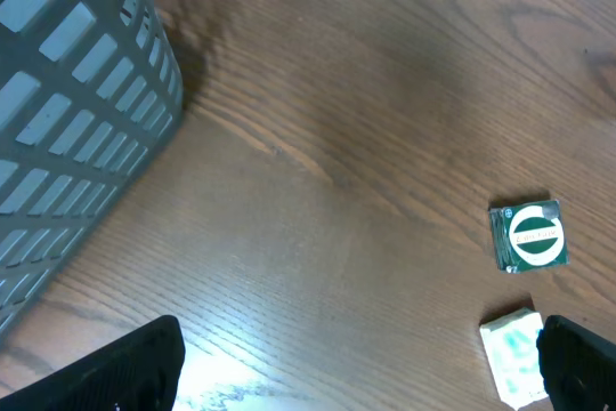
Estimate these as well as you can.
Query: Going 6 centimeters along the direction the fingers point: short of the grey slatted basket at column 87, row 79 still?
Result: yes
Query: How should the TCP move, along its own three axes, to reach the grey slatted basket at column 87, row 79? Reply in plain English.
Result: The hand-frame displacement from the fingertips to the grey slatted basket at column 87, row 79 is 12.7 centimeters to the left, 5.0 centimeters up and 11.1 centimeters forward.
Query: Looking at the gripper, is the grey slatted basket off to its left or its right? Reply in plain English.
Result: Relative to my fingers, the grey slatted basket is on my left.
